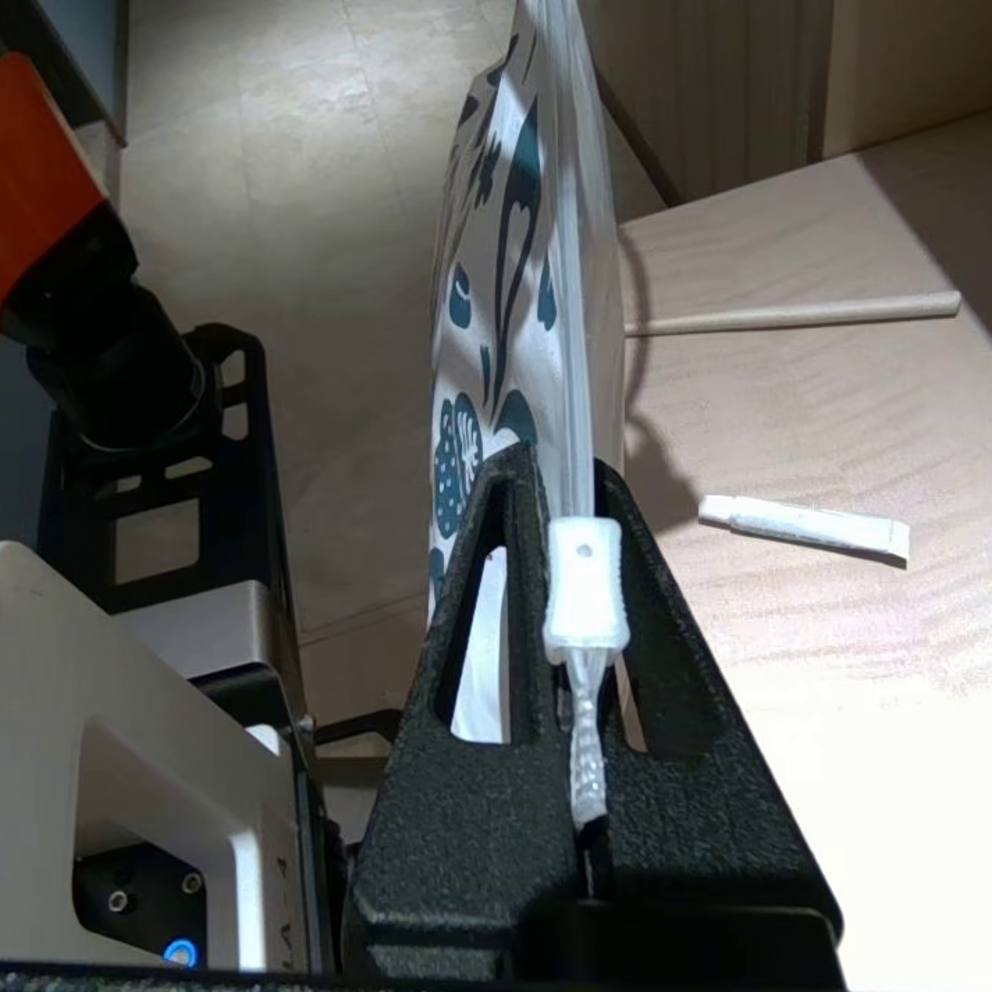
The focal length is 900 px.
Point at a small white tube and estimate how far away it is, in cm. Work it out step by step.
Position in the image: (771, 519)
Endpoints: (701, 505), (907, 543)
Apparent size = sqrt((907 - 701)**2 + (543 - 505)**2) = 209 px
True size ~ 7.5 cm
Distance from the camera = focal length * true size / apparent size = 900 * 7.5 / 209 = 32.3 cm
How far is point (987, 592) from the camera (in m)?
0.313
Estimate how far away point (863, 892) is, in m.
0.272
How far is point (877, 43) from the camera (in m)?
0.400
